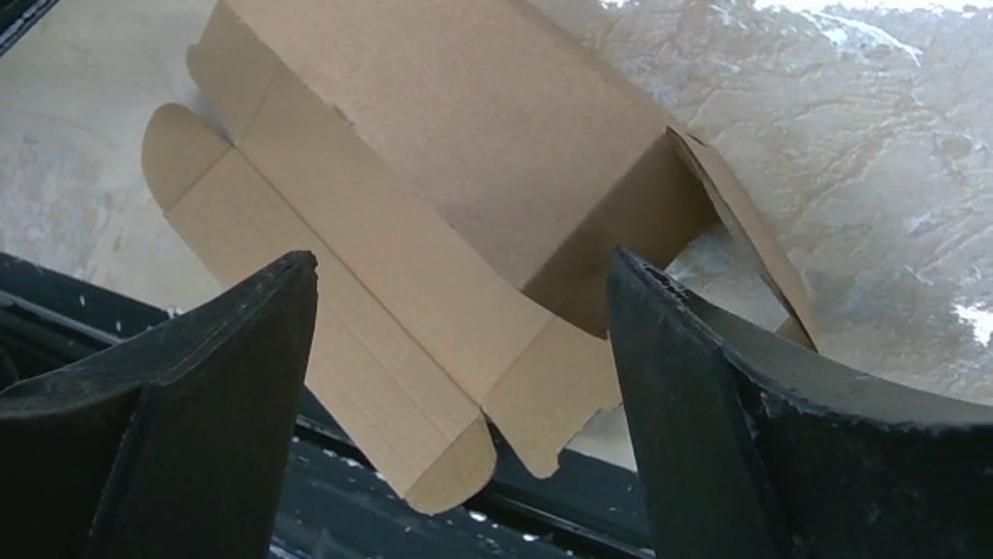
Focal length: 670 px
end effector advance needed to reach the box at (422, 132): 2.9cm
